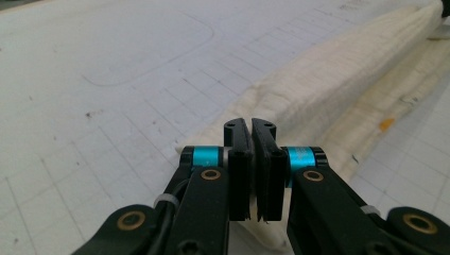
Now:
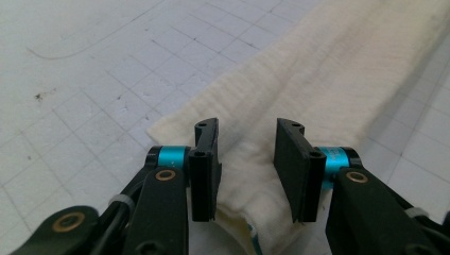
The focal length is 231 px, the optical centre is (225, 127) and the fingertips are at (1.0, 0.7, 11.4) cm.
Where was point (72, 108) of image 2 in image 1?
[115, 127]
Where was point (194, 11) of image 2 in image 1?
[220, 59]
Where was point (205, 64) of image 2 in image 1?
[226, 103]
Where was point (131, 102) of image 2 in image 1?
[164, 127]
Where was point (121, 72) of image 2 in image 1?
[157, 102]
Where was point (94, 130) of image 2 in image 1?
[133, 146]
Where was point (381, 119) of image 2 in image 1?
[372, 164]
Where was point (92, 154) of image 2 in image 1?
[130, 166]
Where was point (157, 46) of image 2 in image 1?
[188, 84]
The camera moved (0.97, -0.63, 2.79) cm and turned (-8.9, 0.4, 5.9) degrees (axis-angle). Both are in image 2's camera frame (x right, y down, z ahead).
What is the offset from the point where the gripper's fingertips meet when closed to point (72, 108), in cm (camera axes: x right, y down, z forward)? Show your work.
Match in image 1: (115, 127)
Lens distortion: small
With the camera's turn undone = (115, 127) rotated by (8.9, -0.4, -5.9) degrees = (111, 102)
Parallax in x = 111 − 72 = 39 px
Pixels from centre = 111 − 225 = -114 px
Depth = (focal length × move right − pixels from centre × move ahead) / parallax = (231 × 0.97 − (-114) × 2.79) / 39 = (224.07 − (-318.06)) / 39 = 542.13 / 39 = 13.9 cm
Right of the camera = (x − centre x) × depth / focal length = (72 − 225) × 13.9 / 231 = -9.2 cm
Down from the camera = (y − centre y) × depth / focal length = (108 − 127) × 13.9 / 231 = -1.1 cm
Offset = (right, down, depth) − fingertips = (-9.2, -1.1, 13.9) − (1.0, 0.7, 11.4) = (-10.2, -1.8, 2.5) cm
Between the fingers? no
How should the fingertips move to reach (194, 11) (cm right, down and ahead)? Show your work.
Match in image 1: (220, 59)
Lens distortion: small
With the camera's turn undone = (220, 59) rotated by (8.9, -0.4, -5.9) degrees = (209, 19)
Parallax in x = 209 − 194 = 15 px
Pixels from centre = 209 − 225 = -16 px
Depth = (focal length × move right − pixels from centre × move ahead) / parallax = (231 × 0.97 − (-16) × 2.79) / 15 = (224.07 − (-44.64)) / 15 = 268.71 / 15 = 17.9 cm
Right of the camera = (x − centre x) × depth / focal length = (194 − 225) × 17.9 / 231 = -2.4 cm
Down from the camera = (y − centre y) × depth / focal length = (11 − 127) × 17.9 / 231 = -9.0 cm
Offset = (right, down, depth) − fingertips = (-2.4, -9.0, 17.9) − (1.0, 0.7, 11.4) = (-3.4, -9.7, 6.5) cm
Between the fingers? no
